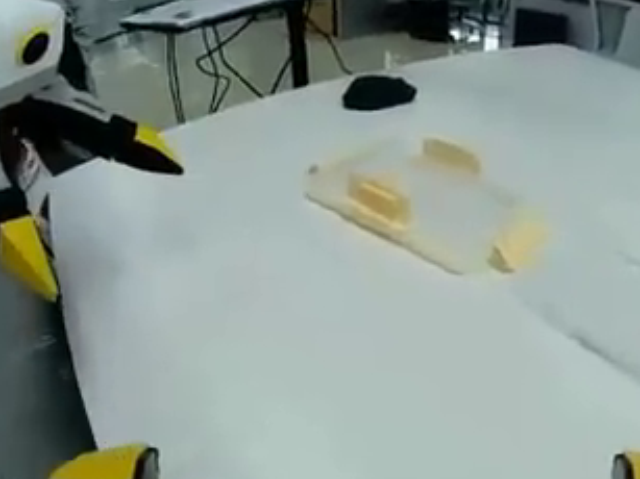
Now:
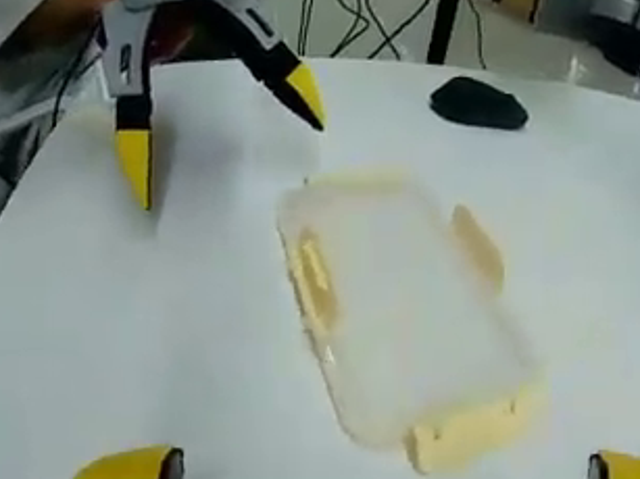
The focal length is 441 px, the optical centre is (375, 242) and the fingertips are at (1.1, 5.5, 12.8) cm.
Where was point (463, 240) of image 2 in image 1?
[439, 158]
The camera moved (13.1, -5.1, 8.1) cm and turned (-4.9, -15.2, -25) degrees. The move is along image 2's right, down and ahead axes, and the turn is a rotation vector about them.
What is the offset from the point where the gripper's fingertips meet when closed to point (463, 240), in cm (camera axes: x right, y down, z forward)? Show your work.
Same point in image 1: (439, 158)
Lens distortion: small
With the camera's turn undone = (439, 158) rotated by (4.9, 15.2, 25) degrees = (608, 176)
Shift in x = 608 - 463 = 145 px
Pixels from centre = 608 - 375 = 233 px
Depth = (focal length · move right - pixels from centre · move ahead) / shift = (441 · 13.1 - 233 · 8.1) / 145 = (5777.1 - 1887.3) / 145 = 3889.8 / 145 = 26.8 cm
Right of the camera ≈ 5.5 cm
Down from the camera ≈ -0.1 cm
Offset = (right, down, depth) - fingertips = (5.5, -0.1, 26.8) - (1.1, 5.5, 12.8) = (4.4, -5.6, 14.0) cm
If I closed now, would that point be between the fingertips? no
